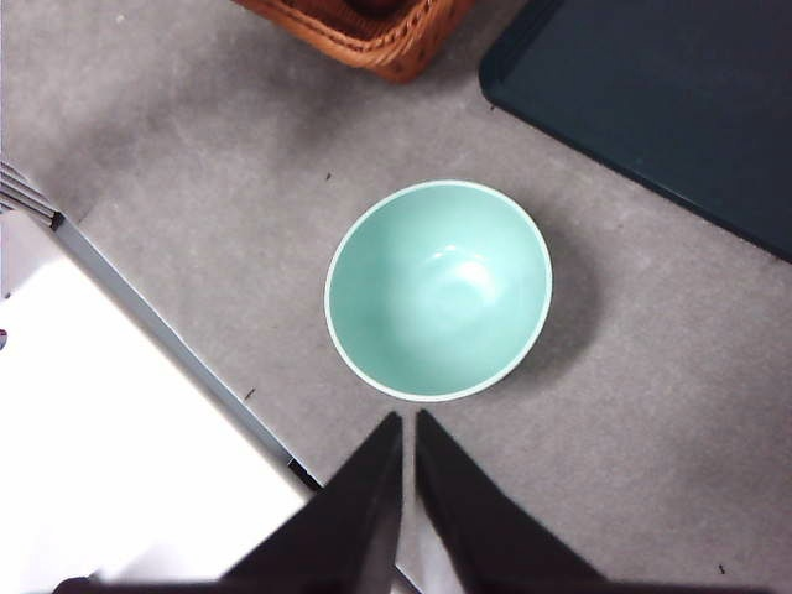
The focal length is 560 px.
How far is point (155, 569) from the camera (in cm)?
34.0
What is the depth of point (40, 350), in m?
0.42
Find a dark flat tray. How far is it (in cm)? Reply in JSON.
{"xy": [656, 111], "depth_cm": 33.9}
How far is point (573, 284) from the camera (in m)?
0.33
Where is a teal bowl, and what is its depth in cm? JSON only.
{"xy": [439, 288], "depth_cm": 34.4}
